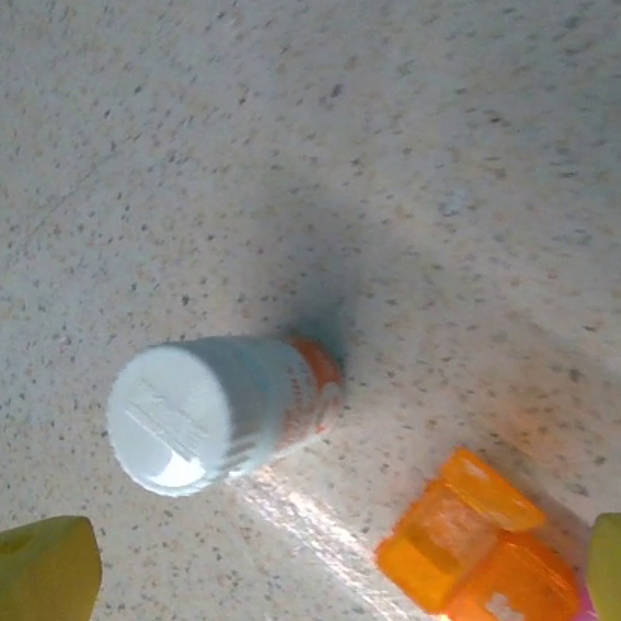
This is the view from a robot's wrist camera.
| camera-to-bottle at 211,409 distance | 15.2 cm |
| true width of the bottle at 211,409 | 3.9 cm |
